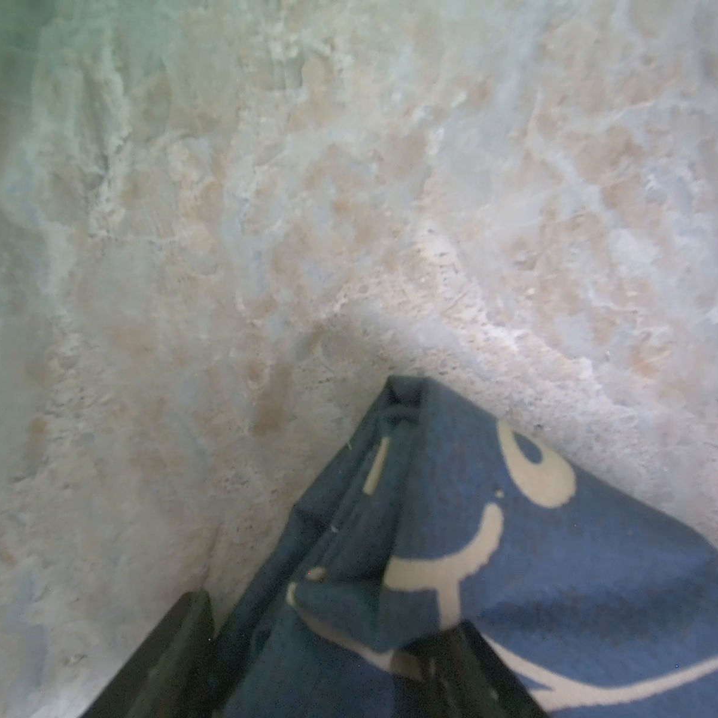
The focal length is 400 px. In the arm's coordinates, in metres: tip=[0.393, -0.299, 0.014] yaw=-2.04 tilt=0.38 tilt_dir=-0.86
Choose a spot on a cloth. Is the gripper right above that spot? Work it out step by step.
Cloth: pixel (377, 587)
Going straight down, the gripper lands at: (323, 592)
Offset right in the image: about 0.008 m
Offset up in the image: about 0.012 m
Image right, in the arm's axes = (cos(yaw), sin(yaw)) = (cos(-2.04), sin(-2.04)) = (-0.452, -0.892)
Image up, in the arm's axes = (-sin(yaw), cos(yaw)) = (0.892, -0.452)
Move = offset right * image right + offset up * image up = 0.008 * (-0.452, -0.892) + 0.012 * (0.892, -0.452) = (0.007, -0.013) m
Target = tip + move = (0.393, -0.299) + (0.007, -0.013) = (0.400, -0.312) m
Distance to move = sqrt(0.007^2 + (-0.013)^2) = 0.015 m
Lined up (within 0.02 m)? 0.015 < 0.02, so yes
